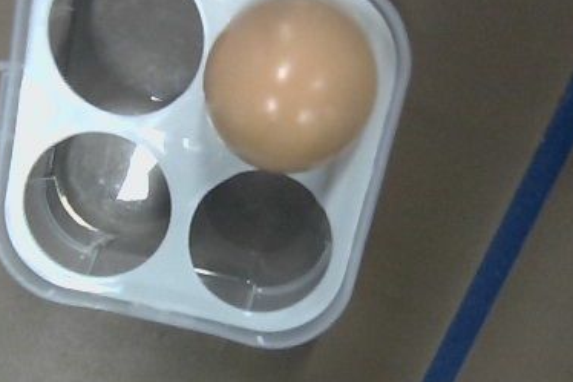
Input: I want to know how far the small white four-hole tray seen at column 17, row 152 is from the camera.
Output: 19.4 cm.
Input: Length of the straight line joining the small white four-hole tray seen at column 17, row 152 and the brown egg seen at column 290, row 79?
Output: 8.3 cm.
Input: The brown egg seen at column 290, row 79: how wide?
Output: 4.1 cm.
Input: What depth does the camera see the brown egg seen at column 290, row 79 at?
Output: 15.7 cm.
